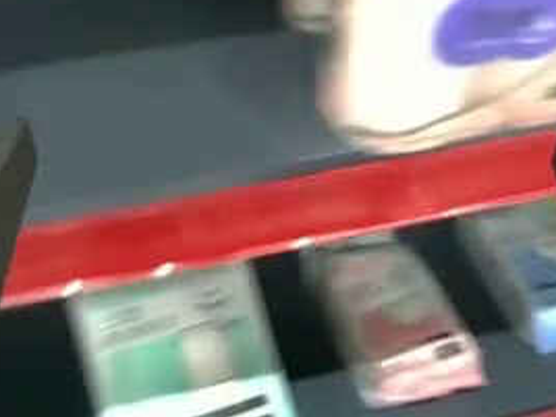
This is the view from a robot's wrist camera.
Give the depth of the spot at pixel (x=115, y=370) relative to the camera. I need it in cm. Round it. ~62 centimeters
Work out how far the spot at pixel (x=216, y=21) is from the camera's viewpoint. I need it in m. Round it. ~0.46 meters
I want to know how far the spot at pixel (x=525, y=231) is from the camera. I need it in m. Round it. ~0.79 meters
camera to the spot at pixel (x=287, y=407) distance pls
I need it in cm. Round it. ~65 centimeters
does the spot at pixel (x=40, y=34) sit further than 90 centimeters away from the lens No
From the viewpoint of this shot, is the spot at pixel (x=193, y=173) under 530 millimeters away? Yes
